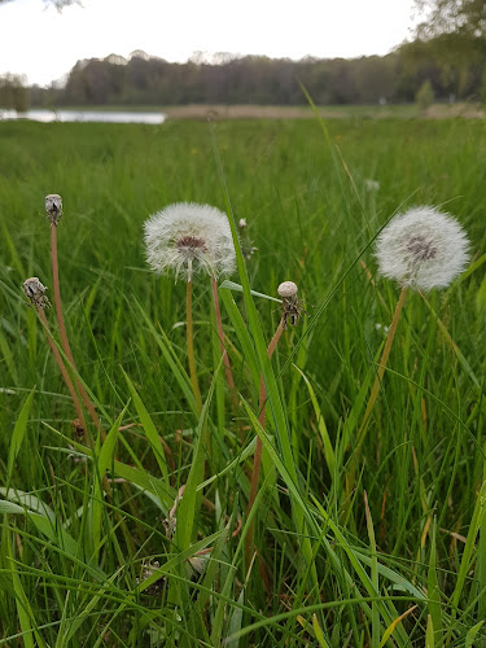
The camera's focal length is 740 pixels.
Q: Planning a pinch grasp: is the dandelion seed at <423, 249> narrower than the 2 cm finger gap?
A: No.
